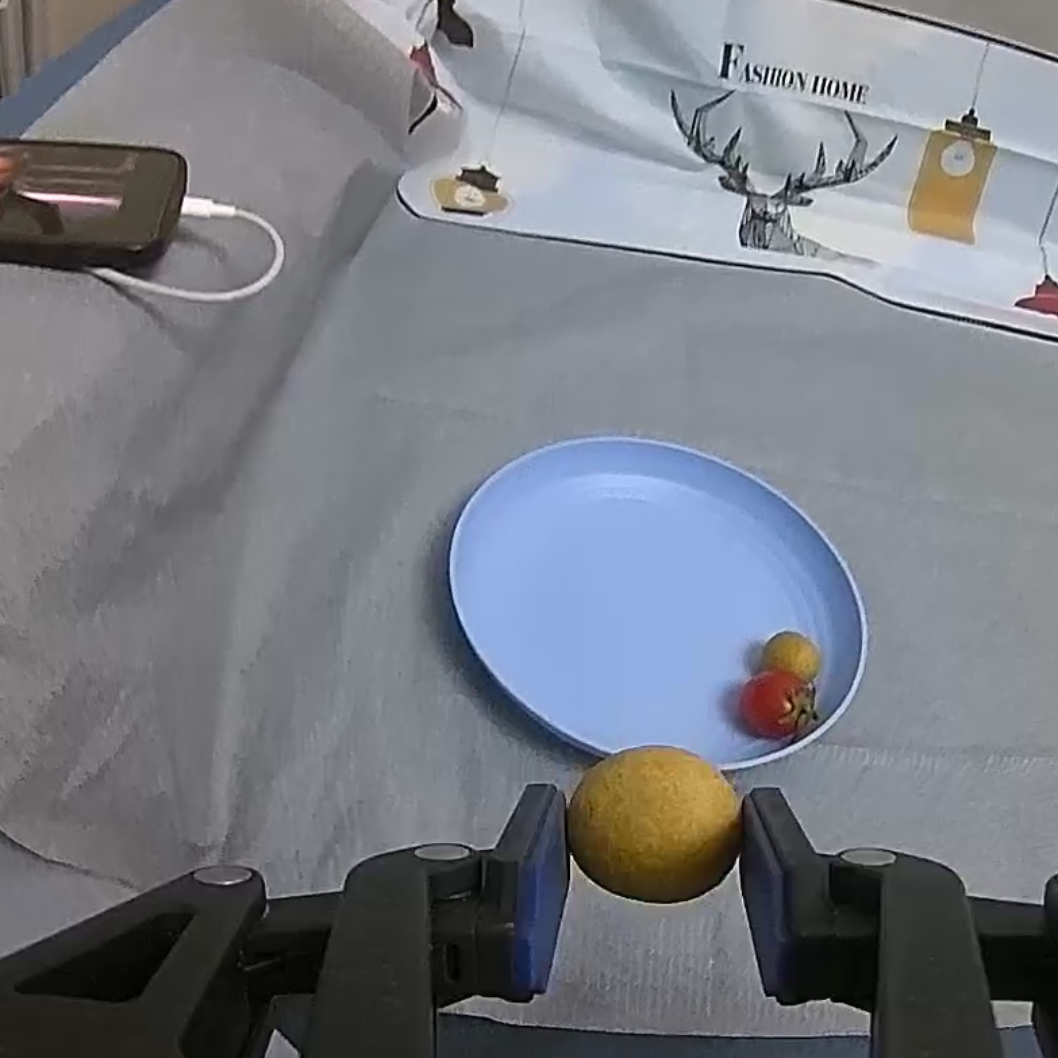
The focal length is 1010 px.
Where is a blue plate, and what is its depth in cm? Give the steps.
Position in the image: (623, 581)
Edge pixels: (449, 575), (864, 626)
Size in pixels = √((864 - 449)² + (626 - 575)²) = 418 px
Actual size ≈ 19.5 cm
Distance from the camera = focal length × actual size / size in pixels = 1010 × 19.5 / 418 = 47.1 cm
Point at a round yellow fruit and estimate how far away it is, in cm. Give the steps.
Position in the image: (654, 819)
Edge pixels: (653, 746), (653, 901)
Size in pixels = 901 - 746 = 155 px
Actual size ≈ 2.2 cm
Distance from the camera = focal length × actual size / size in pixels = 1010 × 2.2 / 155 = 14.3 cm
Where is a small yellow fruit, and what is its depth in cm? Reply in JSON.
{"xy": [789, 647], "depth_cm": 45.2}
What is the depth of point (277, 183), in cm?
43.3
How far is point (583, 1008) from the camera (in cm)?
34.7
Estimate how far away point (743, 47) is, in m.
0.700
